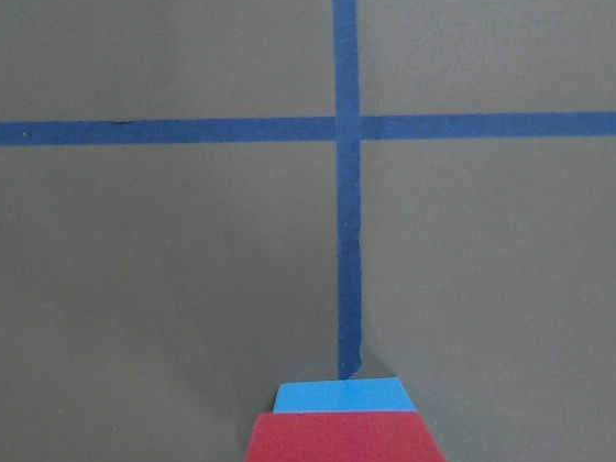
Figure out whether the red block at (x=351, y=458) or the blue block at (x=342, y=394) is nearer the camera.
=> The red block is closest.
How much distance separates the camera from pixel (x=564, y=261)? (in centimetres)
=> Its depth is about 21.2 centimetres.
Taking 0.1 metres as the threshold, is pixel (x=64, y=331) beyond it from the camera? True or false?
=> True
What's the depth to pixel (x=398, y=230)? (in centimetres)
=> That's 21.3 centimetres.
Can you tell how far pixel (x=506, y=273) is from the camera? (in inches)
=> About 8.4 inches.
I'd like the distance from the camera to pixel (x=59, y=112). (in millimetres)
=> I'd say 214 millimetres.
